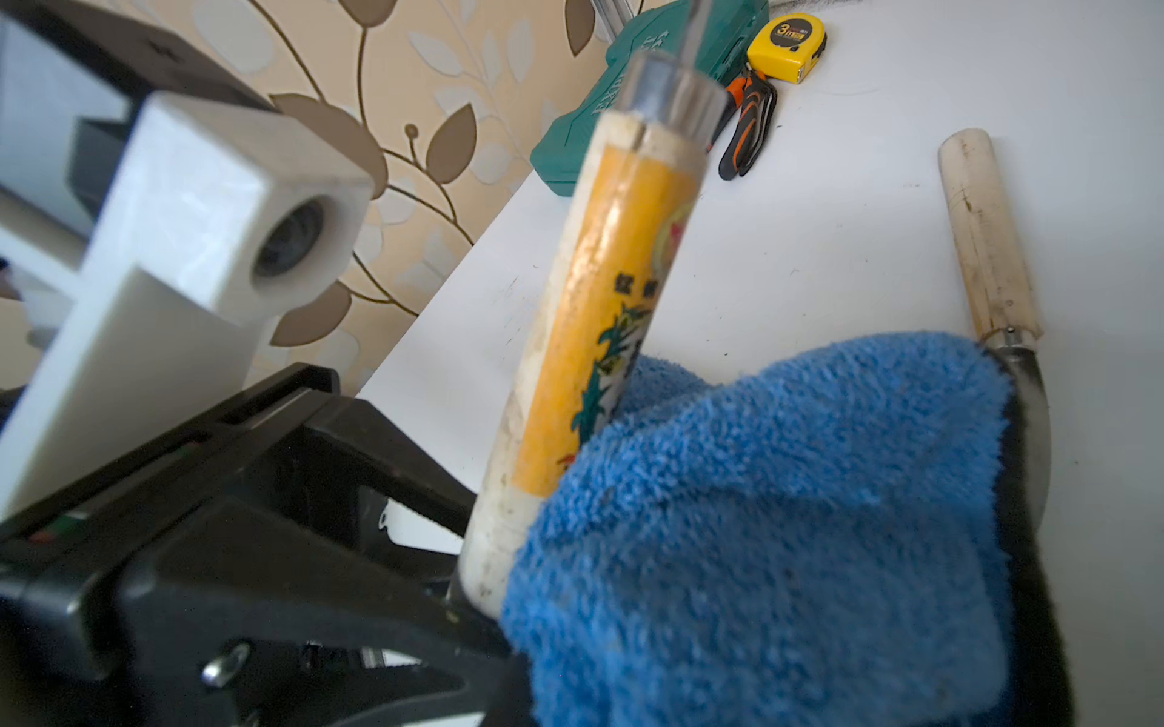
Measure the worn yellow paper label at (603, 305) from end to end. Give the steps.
Real span ≈ 6.5 cm
Edges: (537, 495), (655, 159)
Apparent span = √((655 − 537)² + (495 − 159)²) = 356 px
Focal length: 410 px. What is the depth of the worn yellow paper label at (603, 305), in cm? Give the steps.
Distance = focal length × real span ÷ apparent span = 410 × 6.5 ÷ 356 = 7.5 cm
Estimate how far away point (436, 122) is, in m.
0.56
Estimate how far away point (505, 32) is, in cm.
57.6
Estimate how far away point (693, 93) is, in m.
0.07
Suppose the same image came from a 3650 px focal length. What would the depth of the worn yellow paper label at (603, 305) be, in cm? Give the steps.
Distance = focal length × real span ÷ apparent span = 3650 × 6.5 ÷ 356 = 66.6 cm
